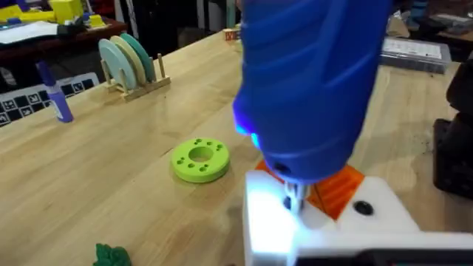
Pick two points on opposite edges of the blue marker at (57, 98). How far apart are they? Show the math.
True size ≈ 11.7 cm
Opposite edges: (41, 60), (67, 122)
Apparent size = √((67 - 41)² + (122 - 60)²) = 67 px
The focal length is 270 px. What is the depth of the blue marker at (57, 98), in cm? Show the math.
Distance from the camera = focal length · true size / apparent size = 270 · 11.7 / 67 = 47.1 cm
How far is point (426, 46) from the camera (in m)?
0.78
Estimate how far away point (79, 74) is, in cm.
145.2
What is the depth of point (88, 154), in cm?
44.5
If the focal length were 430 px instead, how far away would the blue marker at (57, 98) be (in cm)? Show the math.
Distance from the camera = focal length · true size / apparent size = 430 · 11.7 / 67 = 75.1 cm
